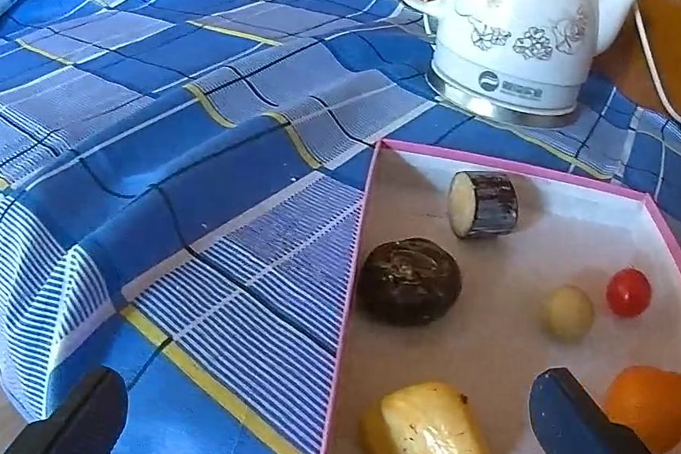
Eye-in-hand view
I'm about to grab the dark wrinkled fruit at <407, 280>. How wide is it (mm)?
Maybe 45 mm.
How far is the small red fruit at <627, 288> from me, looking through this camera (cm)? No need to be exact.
Depth: 21 cm.
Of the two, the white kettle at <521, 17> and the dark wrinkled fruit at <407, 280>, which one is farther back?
It would be the white kettle.
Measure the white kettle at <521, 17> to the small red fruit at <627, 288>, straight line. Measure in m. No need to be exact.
Around 0.24 m.
